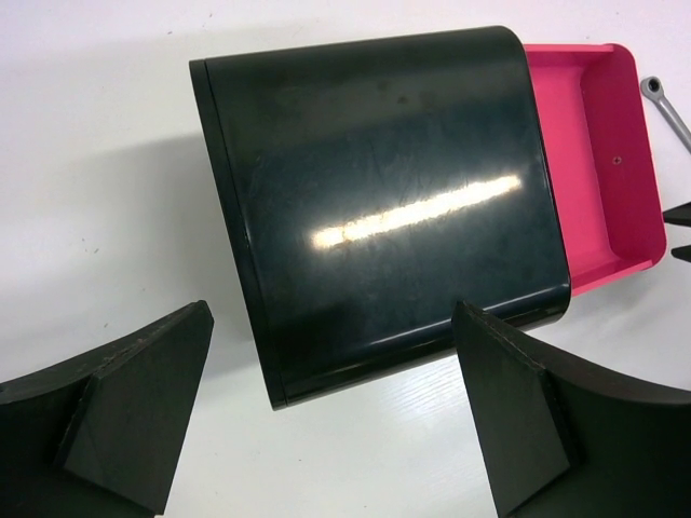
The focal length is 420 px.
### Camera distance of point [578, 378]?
80mm from the camera.

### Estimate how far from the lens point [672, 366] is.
497mm, roughly.

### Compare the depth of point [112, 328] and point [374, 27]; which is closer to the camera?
That's point [112, 328].

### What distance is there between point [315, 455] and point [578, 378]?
About 366mm.

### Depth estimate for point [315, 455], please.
Roughly 398mm.

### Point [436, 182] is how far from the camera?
231mm from the camera.

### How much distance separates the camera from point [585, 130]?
I'd say 337mm.

